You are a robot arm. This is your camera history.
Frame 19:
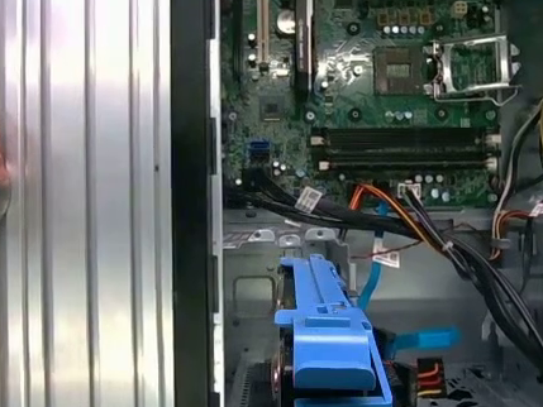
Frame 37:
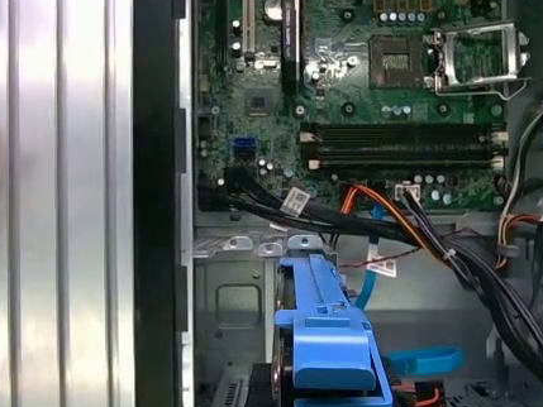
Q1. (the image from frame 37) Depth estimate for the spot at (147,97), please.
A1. The depth is 0.239 m.

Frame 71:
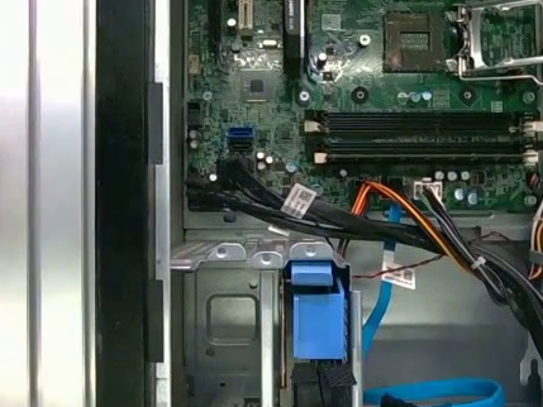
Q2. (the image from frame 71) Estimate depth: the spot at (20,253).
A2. 0.369 m.

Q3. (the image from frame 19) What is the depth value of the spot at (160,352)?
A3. Close to 0.454 m.

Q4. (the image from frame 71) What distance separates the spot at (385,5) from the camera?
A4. 0.346 m, roughly.

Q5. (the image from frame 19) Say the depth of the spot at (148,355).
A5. 0.453 m, roughly.

